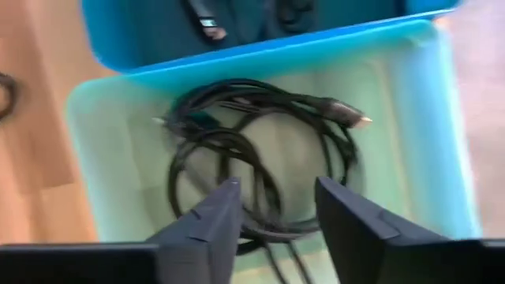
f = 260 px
In a left-right mirrored copy of this photo, which side shows the teal bin seen at (x=379, y=68), left or right?
[A] right [B] left
[B] left
To drop the blue bin seen at (x=143, y=36) out of the shot soonest, which way should the camera pan, right or left?
[A] right [B] left
[A] right
Turned upside down by a half turn, would the image show the teal bin seen at (x=379, y=68) in its left half?
[A] yes [B] no
[A] yes
